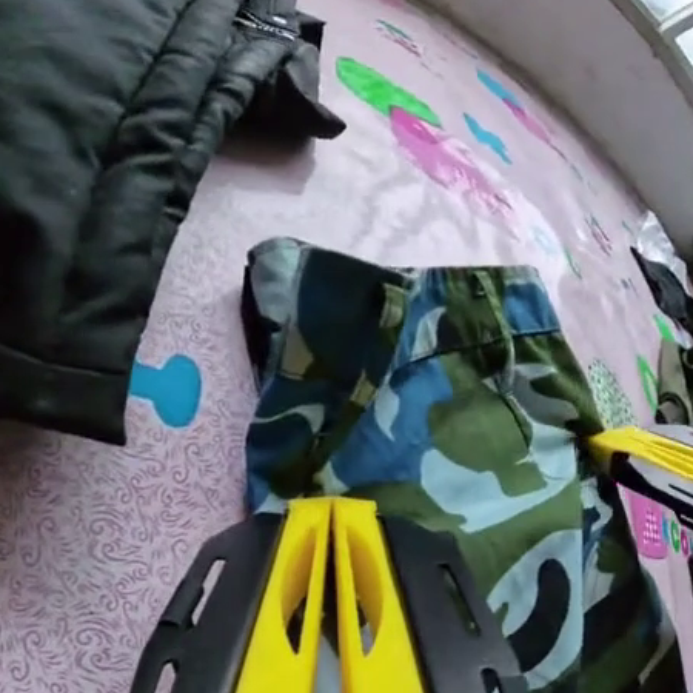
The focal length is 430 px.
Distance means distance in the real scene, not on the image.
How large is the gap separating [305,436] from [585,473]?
0.673 feet

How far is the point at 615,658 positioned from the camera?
21.1 centimetres

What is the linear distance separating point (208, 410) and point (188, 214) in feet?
0.391

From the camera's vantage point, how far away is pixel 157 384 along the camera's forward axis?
0.176m

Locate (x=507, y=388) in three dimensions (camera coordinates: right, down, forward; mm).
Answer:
(98, 21, 257)

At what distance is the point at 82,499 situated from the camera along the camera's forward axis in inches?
5.30

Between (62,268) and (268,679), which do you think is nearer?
(268,679)

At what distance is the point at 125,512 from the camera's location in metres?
0.141

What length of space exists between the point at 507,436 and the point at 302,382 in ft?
0.436

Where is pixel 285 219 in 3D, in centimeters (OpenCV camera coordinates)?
(-3.7, -8.2, 27.7)

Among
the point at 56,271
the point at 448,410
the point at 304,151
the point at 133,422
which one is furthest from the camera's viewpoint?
the point at 304,151

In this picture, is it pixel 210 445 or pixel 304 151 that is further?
pixel 304 151

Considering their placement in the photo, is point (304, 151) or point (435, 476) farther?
point (304, 151)

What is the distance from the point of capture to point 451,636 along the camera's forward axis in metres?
0.068

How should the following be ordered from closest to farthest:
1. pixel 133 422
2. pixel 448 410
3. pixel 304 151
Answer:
pixel 133 422
pixel 448 410
pixel 304 151

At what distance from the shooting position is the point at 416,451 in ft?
0.678

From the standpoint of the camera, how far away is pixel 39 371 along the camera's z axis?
96 mm

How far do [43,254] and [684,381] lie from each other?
0.827 metres

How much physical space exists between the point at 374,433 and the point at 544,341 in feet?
0.503

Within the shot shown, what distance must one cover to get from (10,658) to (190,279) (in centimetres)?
18.5

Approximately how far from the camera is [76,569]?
12.0 centimetres

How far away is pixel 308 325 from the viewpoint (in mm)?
171

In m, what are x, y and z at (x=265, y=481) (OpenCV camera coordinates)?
(-0.034, 0.054, 0.170)
